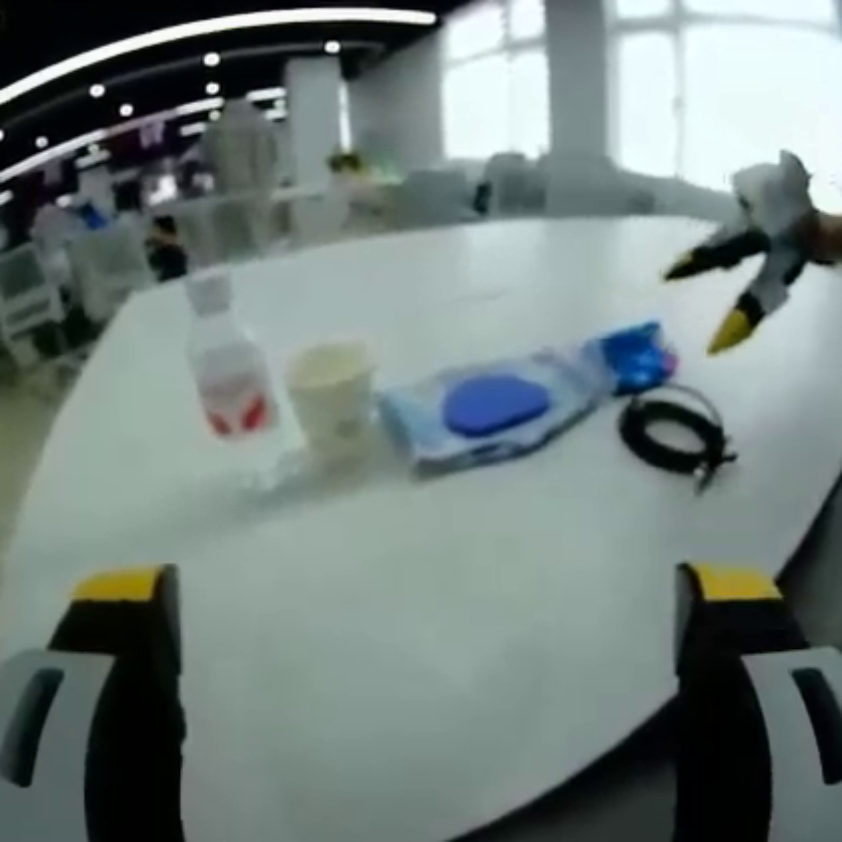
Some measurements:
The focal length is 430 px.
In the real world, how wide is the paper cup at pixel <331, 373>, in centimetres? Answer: About 6.1 centimetres.
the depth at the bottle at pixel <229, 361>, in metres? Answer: That's 0.267 metres.
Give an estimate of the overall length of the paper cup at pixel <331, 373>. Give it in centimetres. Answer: It measures roughly 9.8 centimetres.
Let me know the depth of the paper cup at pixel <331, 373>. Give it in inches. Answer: 12.5 inches from the camera.
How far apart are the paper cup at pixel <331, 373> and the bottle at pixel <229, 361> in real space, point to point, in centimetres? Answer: Roughly 8.0 centimetres in a straight line.
